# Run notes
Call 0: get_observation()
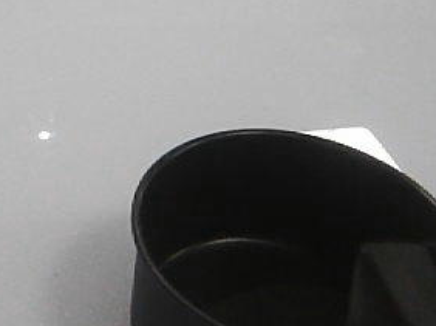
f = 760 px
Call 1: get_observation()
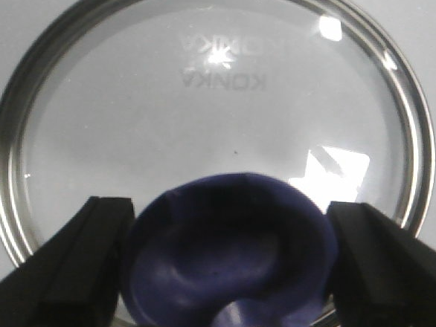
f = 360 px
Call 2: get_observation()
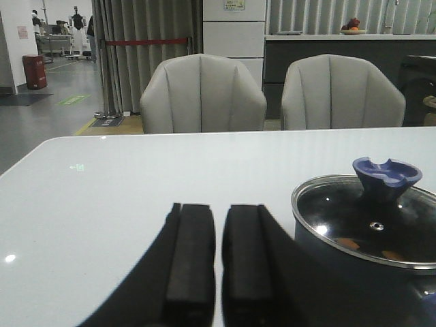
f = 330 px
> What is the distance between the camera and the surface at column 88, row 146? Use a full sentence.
Measured from the camera, the surface at column 88, row 146 is 79.2 cm away.
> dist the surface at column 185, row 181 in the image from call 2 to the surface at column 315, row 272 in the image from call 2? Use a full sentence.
Going straight from the surface at column 185, row 181 in the image from call 2 to the surface at column 315, row 272 in the image from call 2 covers 54.8 cm.
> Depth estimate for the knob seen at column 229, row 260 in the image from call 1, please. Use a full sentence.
Looking through the camera, the knob seen at column 229, row 260 in the image from call 1 is about 10.8 cm away.
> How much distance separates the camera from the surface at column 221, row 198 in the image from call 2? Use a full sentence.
From where the picture was taken, the surface at column 221, row 198 in the image from call 2 is about 55.4 cm away.
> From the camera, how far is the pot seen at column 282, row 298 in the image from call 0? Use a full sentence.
Judging by eye, the pot seen at column 282, row 298 in the image from call 0 is 47.0 cm from the camera.
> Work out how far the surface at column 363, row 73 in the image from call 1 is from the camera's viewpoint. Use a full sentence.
The depth of the surface at column 363, row 73 in the image from call 1 is 14.3 cm.
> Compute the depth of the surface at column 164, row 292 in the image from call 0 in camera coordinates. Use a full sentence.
The estimated depth of the surface at column 164, row 292 in the image from call 0 from the camera is 35.7 cm.
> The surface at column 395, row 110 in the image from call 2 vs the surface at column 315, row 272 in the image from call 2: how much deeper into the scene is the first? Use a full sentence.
How much farther the surface at column 395, row 110 in the image from call 2 is than the surface at column 315, row 272 in the image from call 2 from the camera: 120.8 cm.
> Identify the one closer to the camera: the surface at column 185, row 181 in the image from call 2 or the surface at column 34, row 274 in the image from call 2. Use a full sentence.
Between the surface at column 34, row 274 in the image from call 2 and the surface at column 185, row 181 in the image from call 2, the nearer to the camera turns out to be the surface at column 34, row 274 in the image from call 2.
